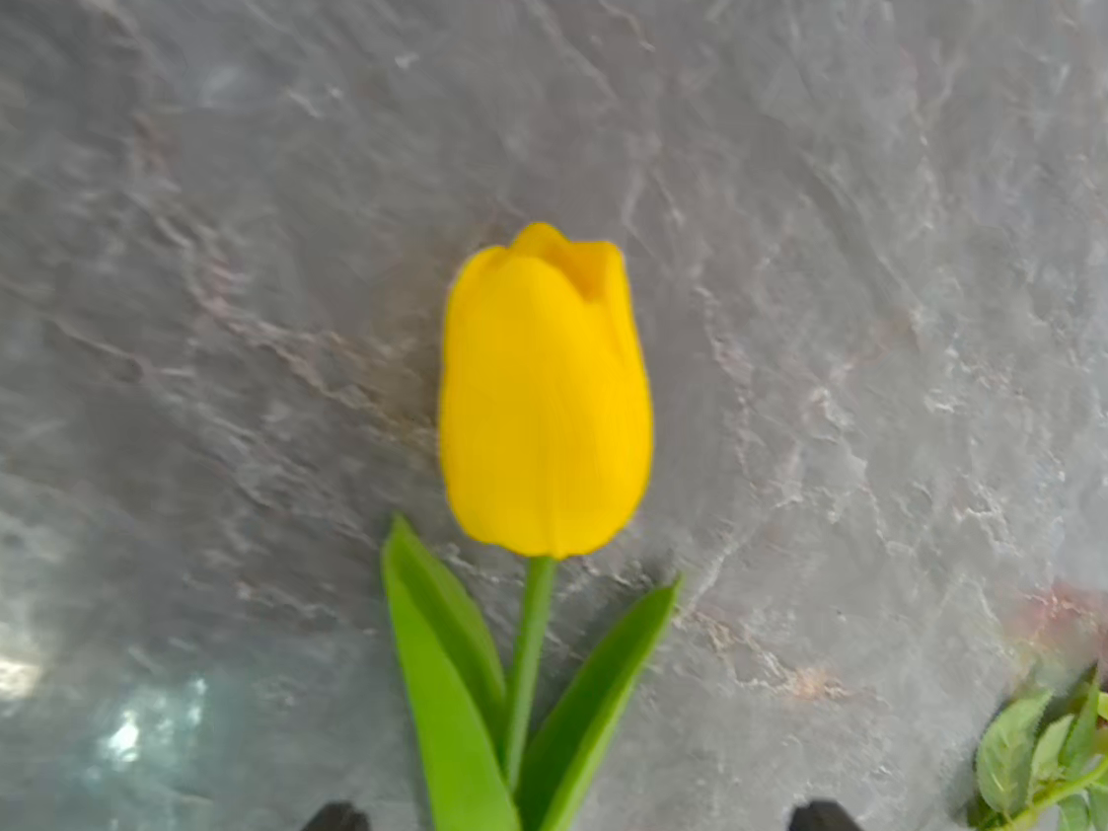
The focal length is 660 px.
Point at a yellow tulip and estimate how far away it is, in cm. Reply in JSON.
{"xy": [544, 368], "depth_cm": 8.9}
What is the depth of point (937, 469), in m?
0.199
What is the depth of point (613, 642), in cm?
14.8
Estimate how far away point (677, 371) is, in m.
0.138
